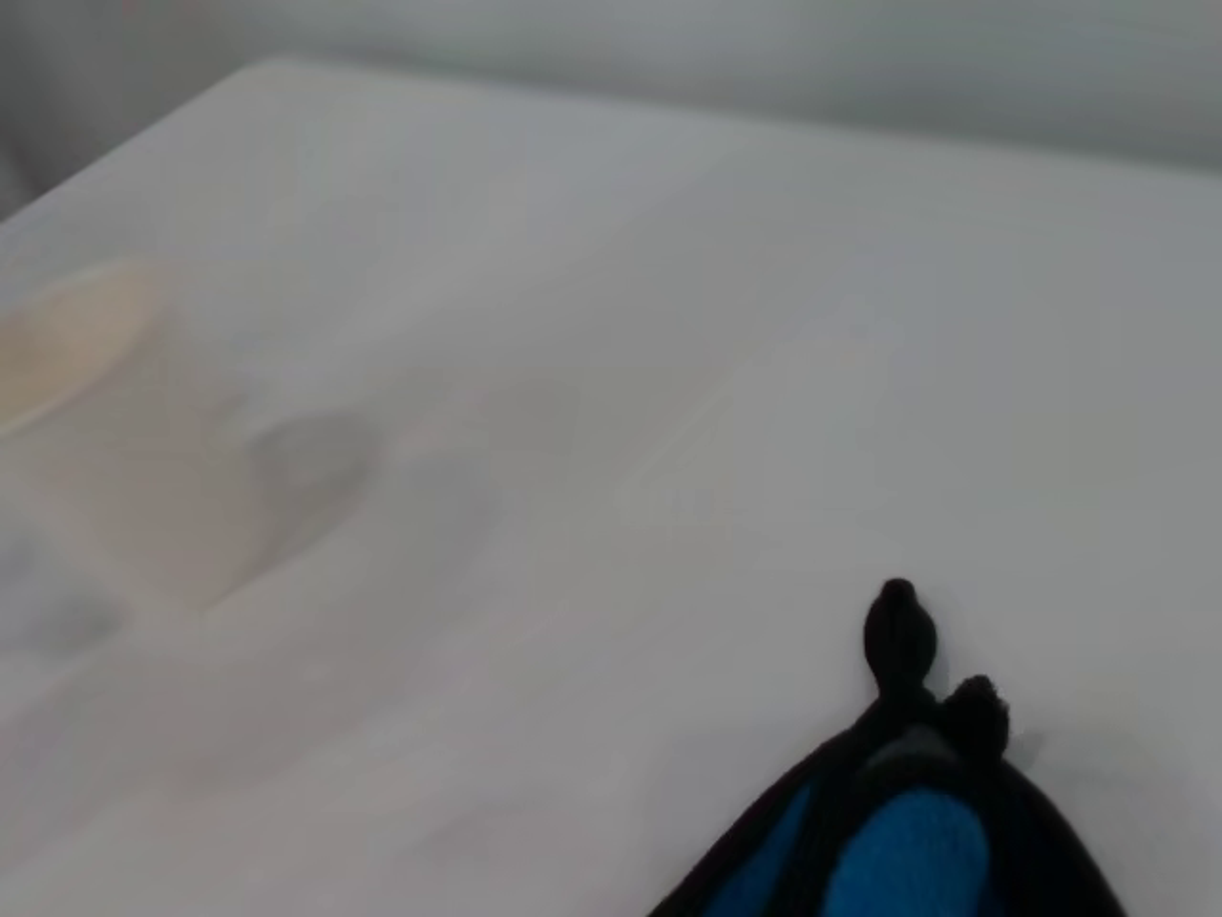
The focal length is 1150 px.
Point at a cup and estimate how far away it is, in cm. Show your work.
Position in the image: (121, 463)
Endpoints: (33, 299), (202, 609)
Size in pixels = sqrt((202 - 33)**2 + (609 - 299)**2) = 353 px
Real size ~ 10.1 cm
Depth = focal length * real size / size in pixels = 1150 * 10.1 / 353 = 32.9 cm
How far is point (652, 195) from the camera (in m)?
0.457
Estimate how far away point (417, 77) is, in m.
0.624
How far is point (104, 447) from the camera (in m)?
0.296
